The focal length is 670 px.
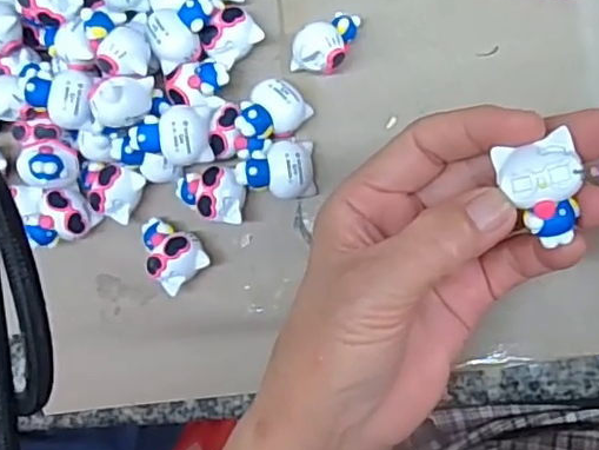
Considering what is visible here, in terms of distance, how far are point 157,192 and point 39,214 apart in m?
0.054

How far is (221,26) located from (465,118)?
5.05 inches

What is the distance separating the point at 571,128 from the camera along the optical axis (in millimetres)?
206

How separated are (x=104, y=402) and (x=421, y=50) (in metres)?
0.226

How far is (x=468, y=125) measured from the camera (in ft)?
0.715

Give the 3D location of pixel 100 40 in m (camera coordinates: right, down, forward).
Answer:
(-0.083, -0.077, 0.282)

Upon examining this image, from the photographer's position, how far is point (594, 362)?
0.288m

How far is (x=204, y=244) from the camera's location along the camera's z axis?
0.319 m

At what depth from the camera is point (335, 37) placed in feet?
0.938

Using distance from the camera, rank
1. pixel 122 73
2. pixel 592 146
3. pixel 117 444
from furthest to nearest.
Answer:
1. pixel 117 444
2. pixel 122 73
3. pixel 592 146

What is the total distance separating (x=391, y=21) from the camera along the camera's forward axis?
0.990 feet

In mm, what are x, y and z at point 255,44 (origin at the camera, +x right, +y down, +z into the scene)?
(-20, -84, 310)

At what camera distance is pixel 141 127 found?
0.290 meters

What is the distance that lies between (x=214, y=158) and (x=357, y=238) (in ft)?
0.311

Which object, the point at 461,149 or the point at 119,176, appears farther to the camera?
the point at 119,176

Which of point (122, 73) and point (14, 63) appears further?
point (14, 63)

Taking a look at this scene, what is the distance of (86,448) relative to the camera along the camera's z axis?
0.540m

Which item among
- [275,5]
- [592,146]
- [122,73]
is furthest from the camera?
[275,5]

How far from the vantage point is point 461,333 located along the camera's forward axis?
9.89 inches

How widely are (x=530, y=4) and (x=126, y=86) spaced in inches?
6.93

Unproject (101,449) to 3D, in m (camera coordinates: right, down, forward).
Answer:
(-0.156, 0.177, 0.544)

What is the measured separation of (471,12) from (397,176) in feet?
0.344

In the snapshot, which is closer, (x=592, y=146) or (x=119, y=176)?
(x=592, y=146)
